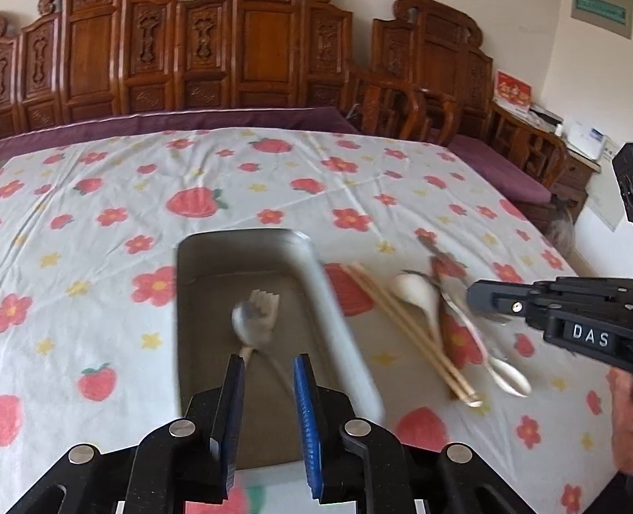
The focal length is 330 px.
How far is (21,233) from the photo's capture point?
0.320 metres

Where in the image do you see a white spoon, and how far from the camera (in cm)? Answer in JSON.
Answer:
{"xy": [416, 294], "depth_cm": 32.6}

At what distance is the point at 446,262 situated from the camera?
1.363 ft

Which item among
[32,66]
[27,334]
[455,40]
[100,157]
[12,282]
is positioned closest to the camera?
[27,334]

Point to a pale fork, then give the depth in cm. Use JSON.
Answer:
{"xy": [266, 304], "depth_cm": 27.3}

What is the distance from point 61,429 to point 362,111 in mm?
1229

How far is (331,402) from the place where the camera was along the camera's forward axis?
0.288 feet

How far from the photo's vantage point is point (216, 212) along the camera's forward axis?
412 mm

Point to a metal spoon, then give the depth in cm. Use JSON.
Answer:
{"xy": [245, 321], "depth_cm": 25.9}

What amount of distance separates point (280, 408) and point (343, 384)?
5.2 centimetres

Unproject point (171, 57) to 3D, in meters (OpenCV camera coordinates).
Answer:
(-0.517, -0.780, 1.022)

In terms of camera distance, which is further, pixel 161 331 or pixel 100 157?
pixel 100 157

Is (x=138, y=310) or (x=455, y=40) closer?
(x=138, y=310)

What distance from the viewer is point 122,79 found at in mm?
994

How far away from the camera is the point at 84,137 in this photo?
0.853m

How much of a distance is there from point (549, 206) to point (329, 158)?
109.8 cm

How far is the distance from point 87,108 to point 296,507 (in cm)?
142.6

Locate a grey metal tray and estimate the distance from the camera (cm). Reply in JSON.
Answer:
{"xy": [328, 314], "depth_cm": 26.6}

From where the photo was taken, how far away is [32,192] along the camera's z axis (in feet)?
1.301

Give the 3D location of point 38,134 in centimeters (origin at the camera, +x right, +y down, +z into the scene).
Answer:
(-102.9, -50.6, 88.1)

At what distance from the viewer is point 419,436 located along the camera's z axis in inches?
9.02
